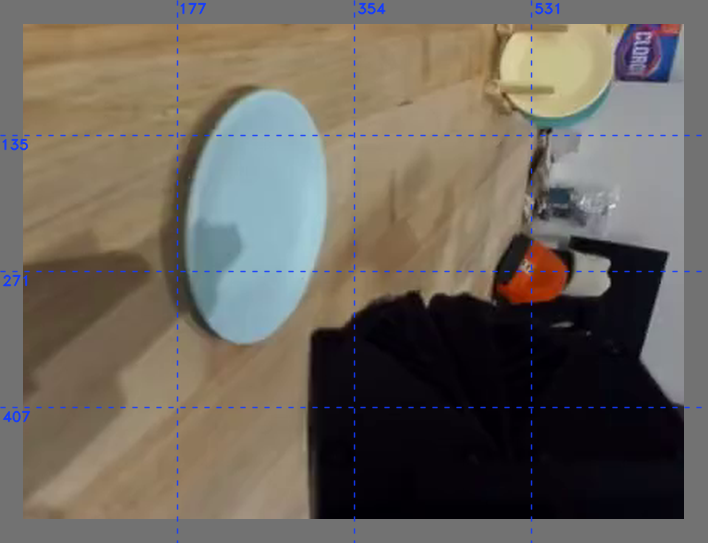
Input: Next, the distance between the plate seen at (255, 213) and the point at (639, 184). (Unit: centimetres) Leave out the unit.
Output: 240.4
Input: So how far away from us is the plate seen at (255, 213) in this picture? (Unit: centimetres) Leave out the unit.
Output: 25.3
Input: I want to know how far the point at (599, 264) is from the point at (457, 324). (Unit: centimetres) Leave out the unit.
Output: 168.5
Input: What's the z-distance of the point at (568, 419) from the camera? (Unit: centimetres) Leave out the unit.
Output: 14.4
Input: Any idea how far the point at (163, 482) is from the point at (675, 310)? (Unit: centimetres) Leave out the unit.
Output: 258.9
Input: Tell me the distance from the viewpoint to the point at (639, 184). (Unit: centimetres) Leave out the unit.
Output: 233.4
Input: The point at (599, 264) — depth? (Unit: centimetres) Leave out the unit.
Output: 172.0
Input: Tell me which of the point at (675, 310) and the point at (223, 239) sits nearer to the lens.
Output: point at (223, 239)
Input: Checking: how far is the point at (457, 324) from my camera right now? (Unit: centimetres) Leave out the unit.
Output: 17.8
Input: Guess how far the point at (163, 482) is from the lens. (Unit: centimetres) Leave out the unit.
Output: 23.0
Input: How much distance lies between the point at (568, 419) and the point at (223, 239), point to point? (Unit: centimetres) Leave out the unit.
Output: 14.8
